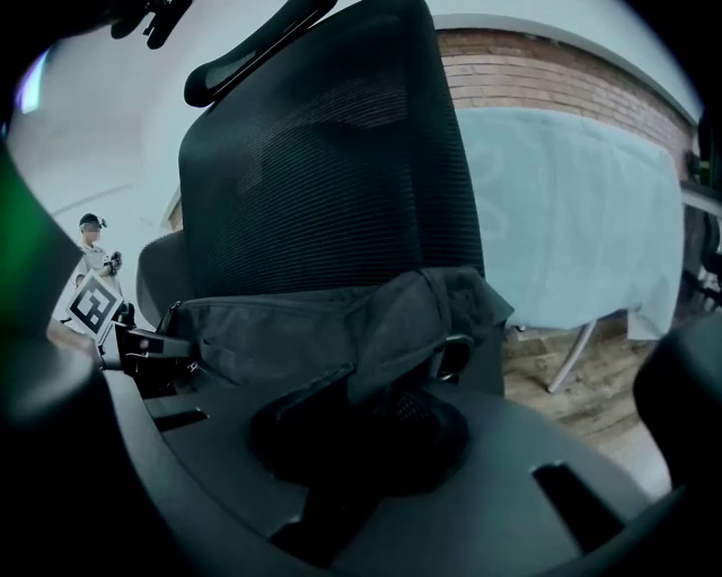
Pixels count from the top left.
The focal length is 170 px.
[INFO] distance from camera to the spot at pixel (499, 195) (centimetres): 13
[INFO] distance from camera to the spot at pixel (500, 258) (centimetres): 15
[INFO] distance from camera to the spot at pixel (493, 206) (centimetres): 14
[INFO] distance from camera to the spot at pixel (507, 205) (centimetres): 13
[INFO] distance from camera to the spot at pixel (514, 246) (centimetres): 14
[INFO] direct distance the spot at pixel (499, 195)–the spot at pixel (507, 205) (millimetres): 13
